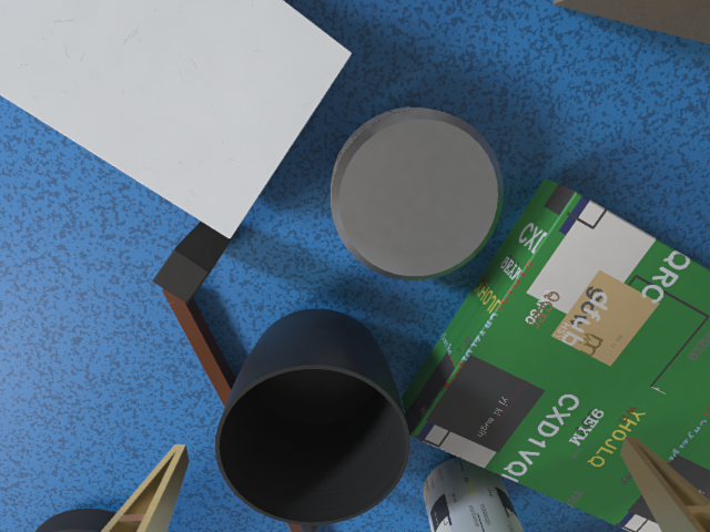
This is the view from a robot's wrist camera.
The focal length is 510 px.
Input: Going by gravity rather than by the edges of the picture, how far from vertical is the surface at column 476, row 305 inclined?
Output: 0 degrees.
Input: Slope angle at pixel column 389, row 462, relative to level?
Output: 88 degrees.
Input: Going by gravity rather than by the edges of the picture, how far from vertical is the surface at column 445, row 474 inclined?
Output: 0 degrees.
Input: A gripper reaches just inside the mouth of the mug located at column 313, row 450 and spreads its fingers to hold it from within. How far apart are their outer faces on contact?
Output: 3.5 in.
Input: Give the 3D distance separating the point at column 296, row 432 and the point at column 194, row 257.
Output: 5.8 in.
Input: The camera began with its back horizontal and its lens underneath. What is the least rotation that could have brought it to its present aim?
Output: 20 degrees.
